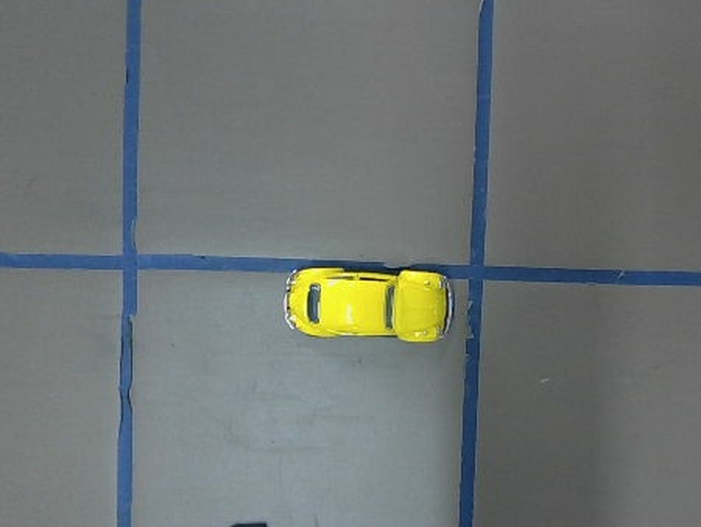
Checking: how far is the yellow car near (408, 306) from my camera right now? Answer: 47.5 cm
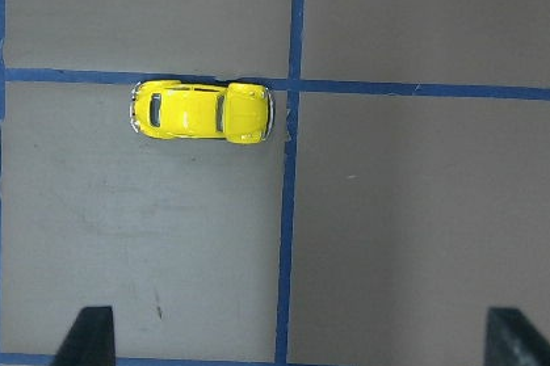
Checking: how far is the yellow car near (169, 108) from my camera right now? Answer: 46.1 cm
